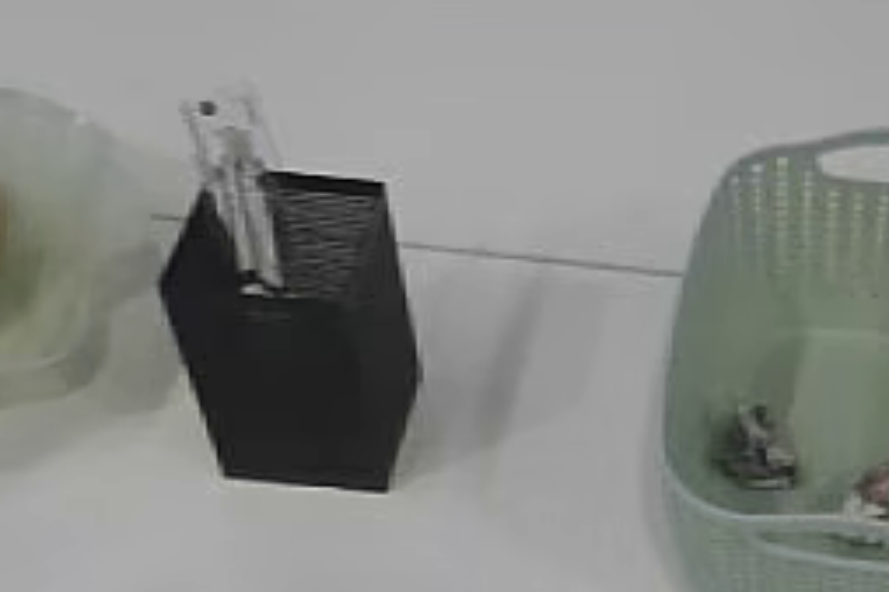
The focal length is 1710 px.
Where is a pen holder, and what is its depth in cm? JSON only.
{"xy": [309, 376], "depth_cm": 66.8}
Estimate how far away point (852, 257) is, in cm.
74.5
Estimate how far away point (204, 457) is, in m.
0.733
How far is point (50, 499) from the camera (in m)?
0.721
